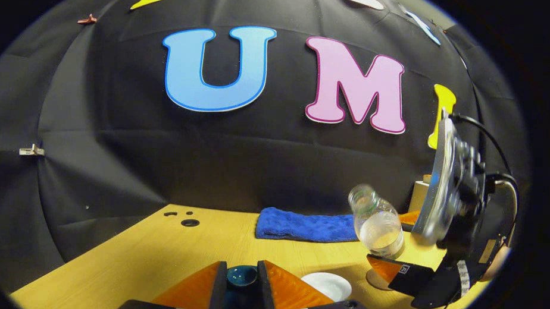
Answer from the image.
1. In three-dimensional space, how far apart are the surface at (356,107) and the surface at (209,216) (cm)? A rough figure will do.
60
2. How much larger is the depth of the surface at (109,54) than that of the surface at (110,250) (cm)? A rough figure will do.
14
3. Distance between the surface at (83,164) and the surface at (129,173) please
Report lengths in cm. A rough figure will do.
19
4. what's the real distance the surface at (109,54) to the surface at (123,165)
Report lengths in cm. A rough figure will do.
48
